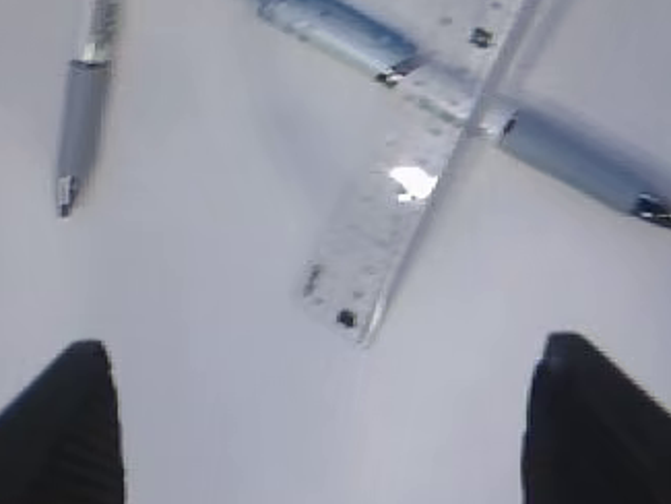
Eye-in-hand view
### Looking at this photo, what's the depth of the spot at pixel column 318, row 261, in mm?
It's 319 mm away.

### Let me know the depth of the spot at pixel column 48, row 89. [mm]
347 mm, roughly.

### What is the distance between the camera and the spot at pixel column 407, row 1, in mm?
It's about 286 mm away.

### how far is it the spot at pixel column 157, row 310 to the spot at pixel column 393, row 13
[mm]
Looks like 133 mm.

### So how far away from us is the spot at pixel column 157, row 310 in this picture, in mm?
Estimated at 350 mm.

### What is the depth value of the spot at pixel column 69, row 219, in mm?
Estimated at 357 mm.

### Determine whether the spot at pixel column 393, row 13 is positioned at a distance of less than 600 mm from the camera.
yes

